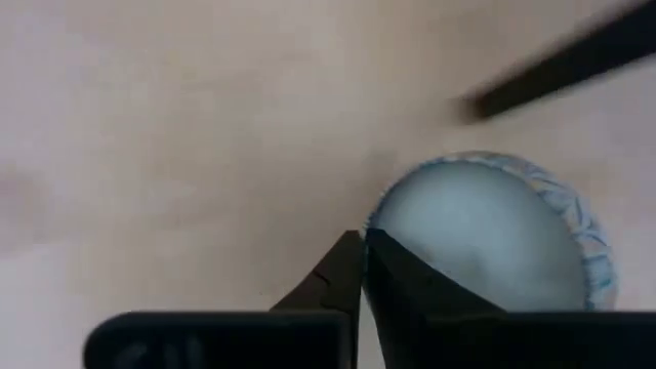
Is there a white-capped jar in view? No.
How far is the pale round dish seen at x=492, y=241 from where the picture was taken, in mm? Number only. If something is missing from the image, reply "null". 120
